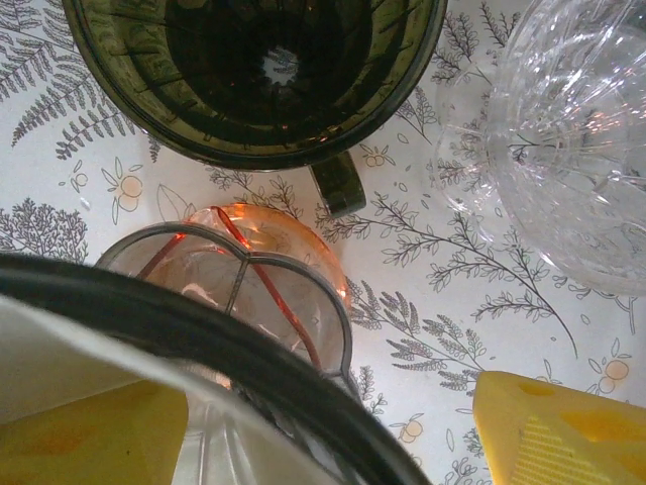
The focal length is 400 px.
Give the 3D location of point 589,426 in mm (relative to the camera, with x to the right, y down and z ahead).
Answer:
(48, 34, 71)

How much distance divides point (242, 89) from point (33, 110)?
0.336 ft

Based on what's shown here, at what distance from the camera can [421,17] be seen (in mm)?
111

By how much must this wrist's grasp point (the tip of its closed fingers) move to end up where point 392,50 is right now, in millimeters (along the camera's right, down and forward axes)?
(19, -95, 28)

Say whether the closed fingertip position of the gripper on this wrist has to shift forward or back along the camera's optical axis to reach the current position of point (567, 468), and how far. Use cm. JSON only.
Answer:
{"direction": "back", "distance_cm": 3.3}

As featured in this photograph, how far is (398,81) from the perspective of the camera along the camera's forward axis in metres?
0.112

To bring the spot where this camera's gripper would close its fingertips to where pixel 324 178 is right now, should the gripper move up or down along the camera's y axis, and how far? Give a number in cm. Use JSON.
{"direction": "up", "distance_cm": 5.5}

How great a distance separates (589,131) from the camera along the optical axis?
0.194 meters

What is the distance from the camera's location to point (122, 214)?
0.194 metres

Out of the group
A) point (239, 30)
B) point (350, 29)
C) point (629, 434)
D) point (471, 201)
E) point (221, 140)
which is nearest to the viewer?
point (629, 434)

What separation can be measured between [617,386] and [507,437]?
0.188 m

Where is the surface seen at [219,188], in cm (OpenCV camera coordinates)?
(-5.2, -2.6, 19.4)

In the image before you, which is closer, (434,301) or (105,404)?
(105,404)

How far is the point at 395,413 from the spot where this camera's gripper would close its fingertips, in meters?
0.138

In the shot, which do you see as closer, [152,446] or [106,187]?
[152,446]

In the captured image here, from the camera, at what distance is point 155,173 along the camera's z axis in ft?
0.630

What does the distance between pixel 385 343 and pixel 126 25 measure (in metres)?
0.174

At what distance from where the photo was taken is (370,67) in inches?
5.20

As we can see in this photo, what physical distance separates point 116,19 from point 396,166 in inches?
5.06

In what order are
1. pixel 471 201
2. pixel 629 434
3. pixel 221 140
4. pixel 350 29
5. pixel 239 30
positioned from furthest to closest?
pixel 471 201
pixel 239 30
pixel 350 29
pixel 221 140
pixel 629 434

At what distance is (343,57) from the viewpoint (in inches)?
6.16

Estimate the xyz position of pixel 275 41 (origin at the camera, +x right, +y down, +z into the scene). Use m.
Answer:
(-0.024, -0.093, 0.183)

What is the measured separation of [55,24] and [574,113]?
25.2 cm

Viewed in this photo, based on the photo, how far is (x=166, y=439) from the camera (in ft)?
0.272

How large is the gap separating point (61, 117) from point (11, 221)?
58mm

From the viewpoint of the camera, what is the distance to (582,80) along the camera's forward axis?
189mm
